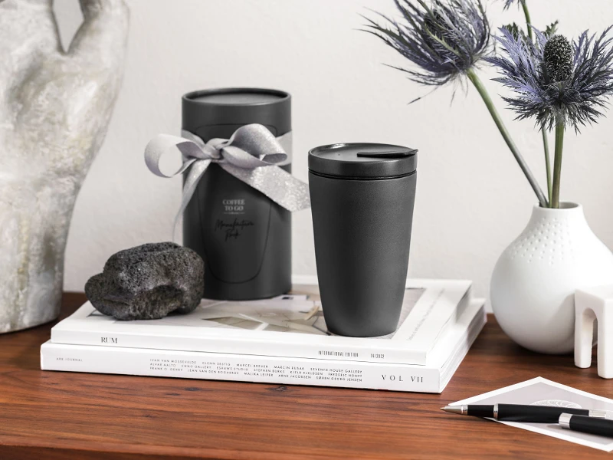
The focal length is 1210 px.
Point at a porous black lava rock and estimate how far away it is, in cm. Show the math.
Pixel: (148, 282)
Edge pixels: (85, 293), (203, 271)
Apparent span = √((203 − 85)² + (293 − 271)²) = 120 px
Actual span ≈ 9.9 cm
Depth = focal length × actual span / apparent span = 1210 × 9.9 / 120 = 99.8 cm
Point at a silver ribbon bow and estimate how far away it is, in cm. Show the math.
Pixel: (234, 159)
Edge pixels: (145, 149), (307, 185)
Apparent span = √((307 − 145)² + (185 − 149)²) = 166 px
Actual span ≈ 14.4 cm
Depth = focal length × actual span / apparent span = 1210 × 14.4 / 166 = 105.0 cm
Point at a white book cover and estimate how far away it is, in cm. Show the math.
Pixel: (276, 364)
Edge pixels: (40, 364), (460, 361)
Apparent span = √((460 − 40)² + (364 − 361)²) = 420 px
Actual span ≈ 33.3 cm
Depth = focal length × actual span / apparent span = 1210 × 33.3 / 420 = 95.9 cm
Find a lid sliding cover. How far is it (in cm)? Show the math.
Pixel: (362, 161)
Edge pixels: (309, 160), (416, 161)
Apparent span = √((416 − 309)² + (161 − 160)²) = 107 px
Actual span ≈ 8.4 cm
Depth = focal length × actual span / apparent span = 1210 × 8.4 / 107 = 95.0 cm
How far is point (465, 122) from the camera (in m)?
1.173
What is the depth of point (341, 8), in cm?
116.8
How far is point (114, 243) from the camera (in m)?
1.268
